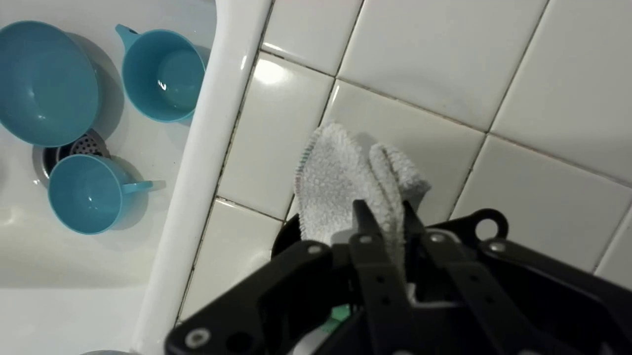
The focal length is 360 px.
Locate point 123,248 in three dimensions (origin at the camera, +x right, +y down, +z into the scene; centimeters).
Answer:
(-27.2, 9.6, 50.4)

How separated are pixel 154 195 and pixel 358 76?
1.173 feet

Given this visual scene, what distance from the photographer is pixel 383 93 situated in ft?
0.827

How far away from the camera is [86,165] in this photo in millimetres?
460

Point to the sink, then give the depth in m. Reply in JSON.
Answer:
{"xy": [197, 143], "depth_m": 0.270}

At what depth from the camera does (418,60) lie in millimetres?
246

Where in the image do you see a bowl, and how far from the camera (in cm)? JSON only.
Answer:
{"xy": [47, 84], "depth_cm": 45.6}

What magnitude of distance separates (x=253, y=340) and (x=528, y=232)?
0.240 metres

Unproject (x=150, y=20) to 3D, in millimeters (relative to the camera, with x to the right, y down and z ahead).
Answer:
(-201, -192, 434)

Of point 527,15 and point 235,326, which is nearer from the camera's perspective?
point 235,326

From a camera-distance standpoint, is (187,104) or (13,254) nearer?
(187,104)

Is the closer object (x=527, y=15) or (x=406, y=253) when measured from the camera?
(x=406, y=253)

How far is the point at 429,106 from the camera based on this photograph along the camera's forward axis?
250mm

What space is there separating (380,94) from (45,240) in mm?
520

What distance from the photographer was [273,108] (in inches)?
10.28

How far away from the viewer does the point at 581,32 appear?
0.233 metres

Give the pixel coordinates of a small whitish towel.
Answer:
[331, 182]

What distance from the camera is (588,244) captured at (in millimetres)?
256

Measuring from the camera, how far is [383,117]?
255 millimetres

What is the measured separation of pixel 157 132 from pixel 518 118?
0.413 metres
